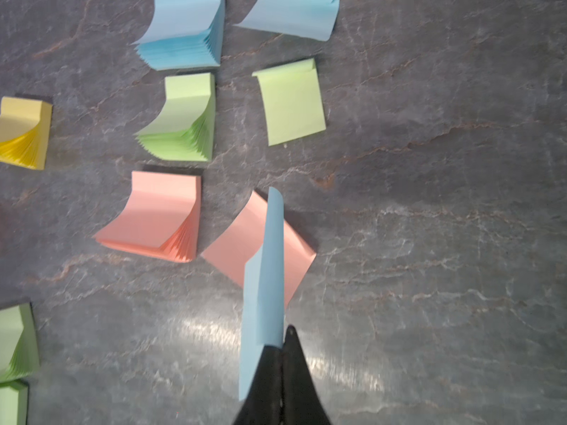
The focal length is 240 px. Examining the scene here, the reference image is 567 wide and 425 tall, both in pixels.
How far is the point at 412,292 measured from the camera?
18.7cm

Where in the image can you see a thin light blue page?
(264,279)

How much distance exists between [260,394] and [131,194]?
244 millimetres

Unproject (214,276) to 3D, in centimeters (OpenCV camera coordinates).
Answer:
(-6.6, 5.8, 23.0)

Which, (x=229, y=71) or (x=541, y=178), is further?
(x=229, y=71)

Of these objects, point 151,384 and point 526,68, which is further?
point 151,384

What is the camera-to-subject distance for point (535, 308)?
0.550 feet

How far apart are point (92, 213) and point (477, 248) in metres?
0.375

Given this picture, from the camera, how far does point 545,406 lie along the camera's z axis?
0.547 ft

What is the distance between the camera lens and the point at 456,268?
179mm

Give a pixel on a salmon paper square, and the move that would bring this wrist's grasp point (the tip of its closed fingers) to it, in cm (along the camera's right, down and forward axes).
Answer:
(228,254), offset (-5.1, -1.2, 12.8)

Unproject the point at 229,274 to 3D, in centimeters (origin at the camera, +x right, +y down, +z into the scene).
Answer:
(-5.1, 5.4, 22.4)

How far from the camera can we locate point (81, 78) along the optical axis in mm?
277

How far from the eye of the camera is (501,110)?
0.562 feet

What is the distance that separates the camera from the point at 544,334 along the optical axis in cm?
16.7

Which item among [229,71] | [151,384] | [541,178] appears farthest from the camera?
[151,384]

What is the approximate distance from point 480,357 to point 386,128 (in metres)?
0.171

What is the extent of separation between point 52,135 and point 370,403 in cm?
43.6

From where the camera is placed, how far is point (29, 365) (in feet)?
0.925
